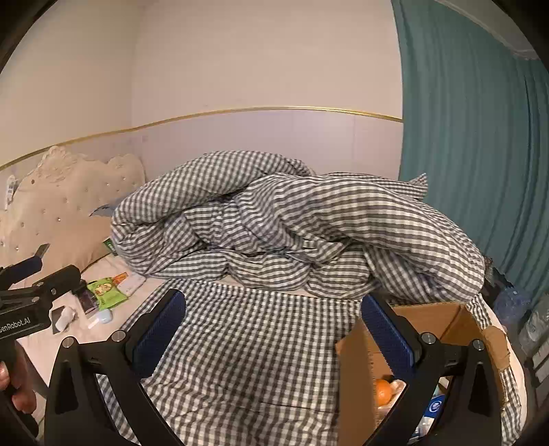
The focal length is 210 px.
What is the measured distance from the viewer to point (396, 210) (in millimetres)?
389

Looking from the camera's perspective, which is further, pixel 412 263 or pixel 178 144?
pixel 178 144

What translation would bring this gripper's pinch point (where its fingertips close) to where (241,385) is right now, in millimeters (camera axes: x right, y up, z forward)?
(-69, -277, 212)

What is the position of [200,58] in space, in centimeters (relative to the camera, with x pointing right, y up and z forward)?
(-52.3, 121.4, 106.7)

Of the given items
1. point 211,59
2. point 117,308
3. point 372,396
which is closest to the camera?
point 372,396

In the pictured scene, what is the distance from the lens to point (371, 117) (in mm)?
1093

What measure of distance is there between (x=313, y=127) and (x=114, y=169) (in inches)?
56.63

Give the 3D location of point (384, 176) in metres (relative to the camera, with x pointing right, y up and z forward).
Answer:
(0.724, 0.352, 1.235)

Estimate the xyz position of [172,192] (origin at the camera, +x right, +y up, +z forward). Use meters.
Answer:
(-0.281, 0.104, 0.527)

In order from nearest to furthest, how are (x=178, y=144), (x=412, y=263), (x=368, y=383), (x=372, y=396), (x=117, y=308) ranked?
(x=372, y=396) < (x=368, y=383) < (x=412, y=263) < (x=117, y=308) < (x=178, y=144)

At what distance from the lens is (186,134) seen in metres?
1.347

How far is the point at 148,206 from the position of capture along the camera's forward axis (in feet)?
1.696

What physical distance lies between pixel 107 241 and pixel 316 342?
2.943ft

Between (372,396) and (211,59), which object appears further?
(211,59)

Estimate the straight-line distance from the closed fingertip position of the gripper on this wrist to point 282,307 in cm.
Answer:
45.8

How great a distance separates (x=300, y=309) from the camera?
53.7cm

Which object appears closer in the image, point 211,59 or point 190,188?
point 190,188

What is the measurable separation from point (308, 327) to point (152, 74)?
6.378 ft

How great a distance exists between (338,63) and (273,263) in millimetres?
1250

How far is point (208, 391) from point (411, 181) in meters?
1.153

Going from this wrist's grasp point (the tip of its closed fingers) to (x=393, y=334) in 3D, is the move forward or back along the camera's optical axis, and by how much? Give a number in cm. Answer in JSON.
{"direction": "back", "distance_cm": 5.6}

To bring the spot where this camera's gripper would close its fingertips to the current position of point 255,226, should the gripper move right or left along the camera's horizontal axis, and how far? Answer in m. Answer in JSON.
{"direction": "left", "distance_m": 0.051}

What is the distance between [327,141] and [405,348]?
133.6 centimetres

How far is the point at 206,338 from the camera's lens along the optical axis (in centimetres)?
44.5

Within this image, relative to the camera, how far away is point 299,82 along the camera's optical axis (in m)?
1.082

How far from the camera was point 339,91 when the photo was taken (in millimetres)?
1061

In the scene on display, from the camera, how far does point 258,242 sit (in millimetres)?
593
